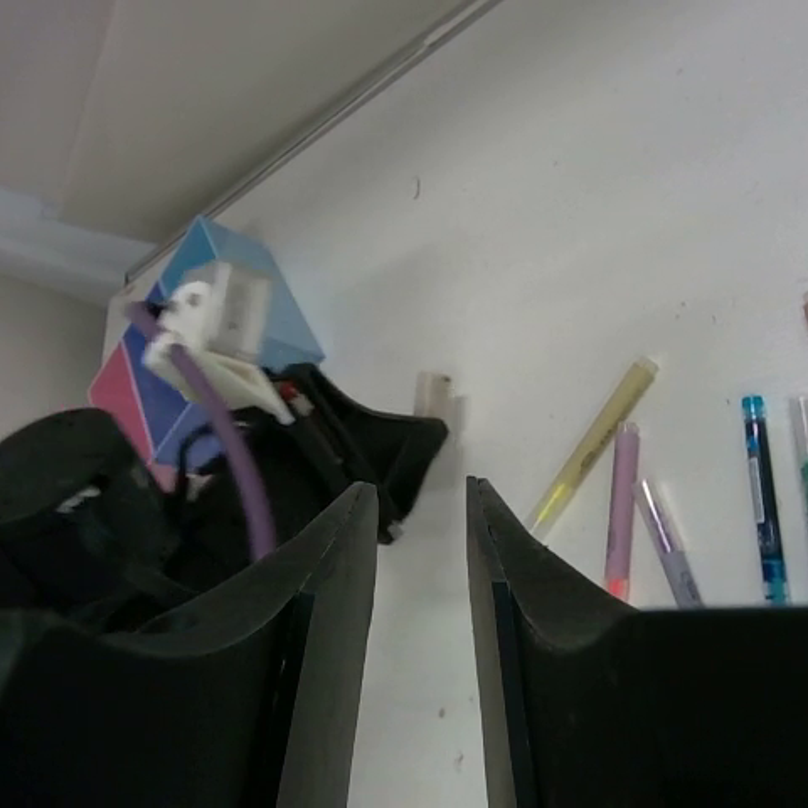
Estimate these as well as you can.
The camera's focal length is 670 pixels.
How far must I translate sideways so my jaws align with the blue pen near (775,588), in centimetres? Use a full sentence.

Relative to the jaws, the side-to-side position of the blue pen near (775,588) is 14.9 centimetres to the right.

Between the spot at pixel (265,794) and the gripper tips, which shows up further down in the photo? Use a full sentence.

The spot at pixel (265,794) is further down in the photo.

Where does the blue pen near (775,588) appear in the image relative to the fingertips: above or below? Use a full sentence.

In the image, the blue pen near (775,588) is below the fingertips.

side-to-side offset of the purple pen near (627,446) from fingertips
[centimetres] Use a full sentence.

Compared with the fingertips, the purple pen near (627,446) sits off to the side by 10.1 centimetres to the right.

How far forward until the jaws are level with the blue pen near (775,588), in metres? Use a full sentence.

The approach depth from the fingertips to the blue pen near (775,588) is about 0.042 metres.

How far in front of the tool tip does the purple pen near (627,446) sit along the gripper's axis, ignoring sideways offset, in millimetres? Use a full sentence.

The forward offset of the purple pen near (627,446) from the gripper's fingertips along the gripper's pointing direction is 125 millimetres.

